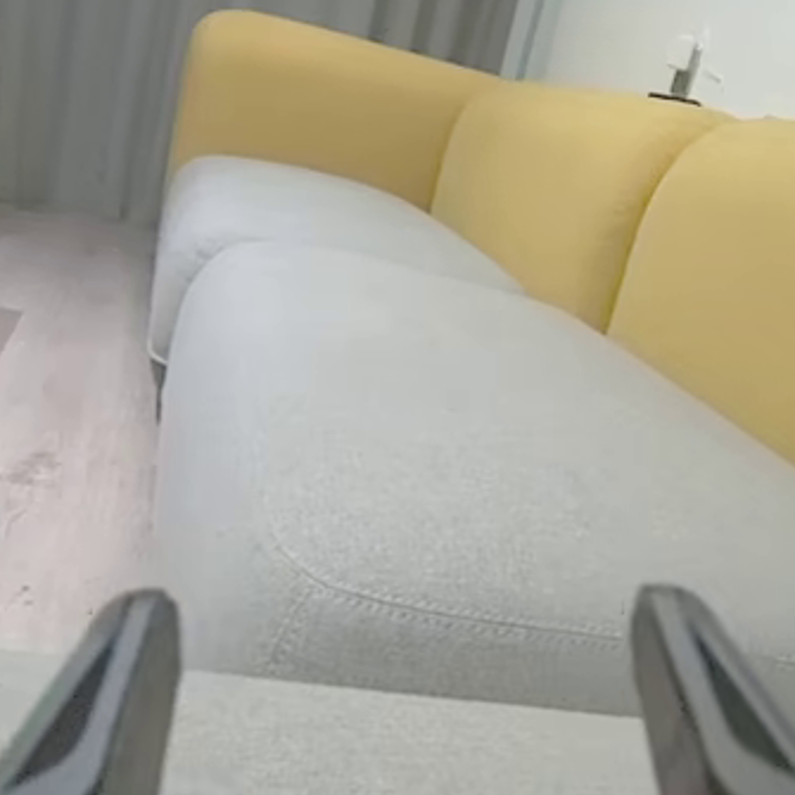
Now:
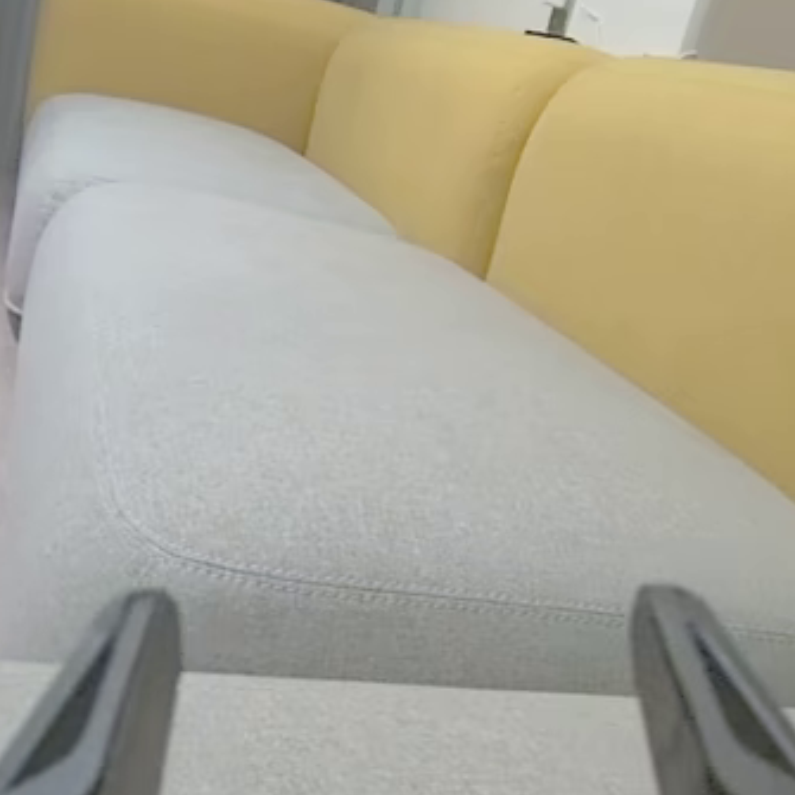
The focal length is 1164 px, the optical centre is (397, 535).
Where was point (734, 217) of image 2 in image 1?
out of view
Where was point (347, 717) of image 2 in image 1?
[495, 730]
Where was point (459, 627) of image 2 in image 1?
[586, 662]
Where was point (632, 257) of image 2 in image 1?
[754, 314]
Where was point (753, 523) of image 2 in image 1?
out of view
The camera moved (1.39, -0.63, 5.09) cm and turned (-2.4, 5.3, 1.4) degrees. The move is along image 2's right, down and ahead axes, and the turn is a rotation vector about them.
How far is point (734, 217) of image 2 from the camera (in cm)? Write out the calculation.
Match in image 1: out of view, so can't triangulate
Estimated depth ≈ 110.6 cm
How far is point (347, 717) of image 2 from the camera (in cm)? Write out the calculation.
Match in image 1: (495, 730)
Lens distortion: small
Corrected for the turn = (495, 730) rotated by (2.4, -5.3, -1.4) degrees = (391, 678)
Shift in x = 391 − 347 = 44 px
Pixels from centre = 391 − 397 = -6 px
Depth = (focal length × move right − pixels from centre × move ahead) / shift = (1164 × 1.39 − (-6) × 5.09) / 44 = (1617.96 − (-30.54)) / 44 = 1648.5 / 44 = 37.5 cm
